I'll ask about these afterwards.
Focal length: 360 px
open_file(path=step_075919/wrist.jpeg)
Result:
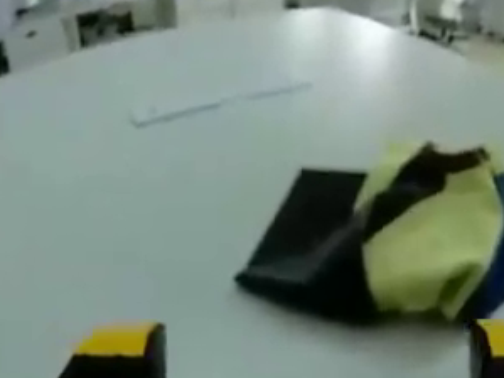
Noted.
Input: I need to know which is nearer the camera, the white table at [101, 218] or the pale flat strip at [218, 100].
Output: white table
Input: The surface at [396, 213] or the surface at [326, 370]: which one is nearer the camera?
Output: surface at [326, 370]
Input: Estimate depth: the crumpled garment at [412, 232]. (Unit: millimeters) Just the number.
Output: 245
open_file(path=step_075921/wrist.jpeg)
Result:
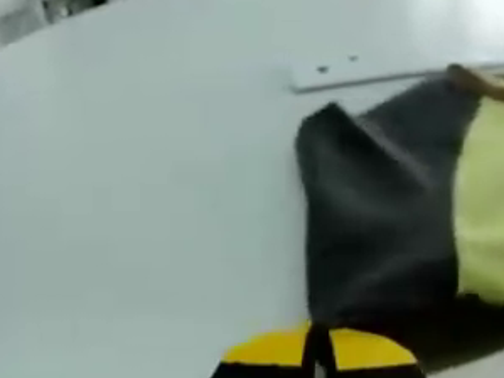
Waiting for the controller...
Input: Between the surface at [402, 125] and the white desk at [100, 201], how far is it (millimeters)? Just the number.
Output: 199
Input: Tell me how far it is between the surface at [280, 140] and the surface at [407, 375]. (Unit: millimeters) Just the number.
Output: 174
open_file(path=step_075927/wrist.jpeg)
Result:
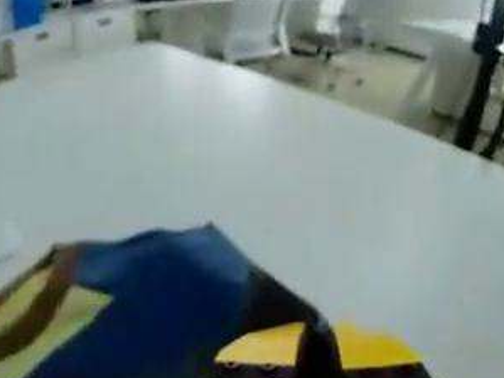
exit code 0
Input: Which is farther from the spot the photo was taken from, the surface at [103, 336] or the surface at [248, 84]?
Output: surface at [248, 84]
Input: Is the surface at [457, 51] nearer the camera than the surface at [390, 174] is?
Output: no
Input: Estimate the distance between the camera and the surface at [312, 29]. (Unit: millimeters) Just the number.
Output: 3407
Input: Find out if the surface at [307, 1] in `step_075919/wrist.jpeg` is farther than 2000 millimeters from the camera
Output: yes
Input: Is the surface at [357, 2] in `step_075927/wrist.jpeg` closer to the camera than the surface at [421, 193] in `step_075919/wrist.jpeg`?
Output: no
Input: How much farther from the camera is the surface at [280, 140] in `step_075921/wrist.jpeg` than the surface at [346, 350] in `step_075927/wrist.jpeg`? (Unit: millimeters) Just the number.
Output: 140
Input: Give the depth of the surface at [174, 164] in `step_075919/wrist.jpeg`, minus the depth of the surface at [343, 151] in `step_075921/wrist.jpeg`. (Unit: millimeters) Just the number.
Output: 225
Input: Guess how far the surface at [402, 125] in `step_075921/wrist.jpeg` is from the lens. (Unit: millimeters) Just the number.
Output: 209
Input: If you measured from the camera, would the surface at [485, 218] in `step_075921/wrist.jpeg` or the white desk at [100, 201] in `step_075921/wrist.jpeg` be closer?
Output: surface at [485, 218] in `step_075921/wrist.jpeg`
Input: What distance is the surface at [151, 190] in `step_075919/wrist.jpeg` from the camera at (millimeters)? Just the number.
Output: 373
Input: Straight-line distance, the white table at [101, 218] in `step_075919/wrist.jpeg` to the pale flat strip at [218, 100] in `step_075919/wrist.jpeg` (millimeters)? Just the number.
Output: 273
